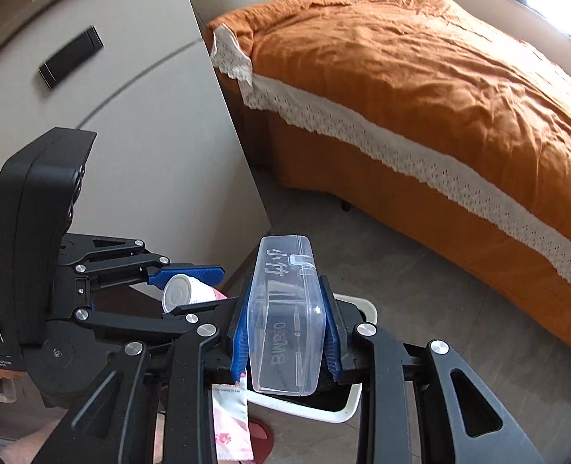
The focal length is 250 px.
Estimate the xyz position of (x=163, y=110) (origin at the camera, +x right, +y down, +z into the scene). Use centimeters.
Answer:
(-16.5, -16.2, 27.1)

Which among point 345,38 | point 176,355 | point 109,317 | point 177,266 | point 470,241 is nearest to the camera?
point 176,355

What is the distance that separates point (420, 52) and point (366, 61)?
0.168 m

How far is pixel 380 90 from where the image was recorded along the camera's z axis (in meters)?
0.335

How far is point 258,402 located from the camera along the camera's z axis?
31.5cm

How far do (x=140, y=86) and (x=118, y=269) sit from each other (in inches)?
9.15

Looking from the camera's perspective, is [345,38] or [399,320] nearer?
[345,38]

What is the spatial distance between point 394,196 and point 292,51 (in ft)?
1.276

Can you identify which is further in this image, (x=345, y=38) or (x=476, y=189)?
(x=345, y=38)

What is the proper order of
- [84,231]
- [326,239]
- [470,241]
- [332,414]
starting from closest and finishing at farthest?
[84,231] < [332,414] < [470,241] < [326,239]

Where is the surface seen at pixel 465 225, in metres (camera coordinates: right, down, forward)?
(0.378, -0.011, 0.411)

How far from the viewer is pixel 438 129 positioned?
310mm

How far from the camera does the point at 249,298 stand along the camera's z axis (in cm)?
9.8

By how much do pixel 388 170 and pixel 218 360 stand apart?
1.572 ft

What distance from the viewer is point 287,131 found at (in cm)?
53.1

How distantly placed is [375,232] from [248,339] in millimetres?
736

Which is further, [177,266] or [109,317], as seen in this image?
[177,266]

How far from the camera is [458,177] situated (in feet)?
1.114

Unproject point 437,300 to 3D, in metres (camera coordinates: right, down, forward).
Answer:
(0.458, 0.209, 0.613)

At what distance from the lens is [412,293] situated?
641 mm

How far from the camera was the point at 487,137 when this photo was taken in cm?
26.1

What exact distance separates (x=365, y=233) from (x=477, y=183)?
45.6 cm

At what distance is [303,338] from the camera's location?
0.286 feet
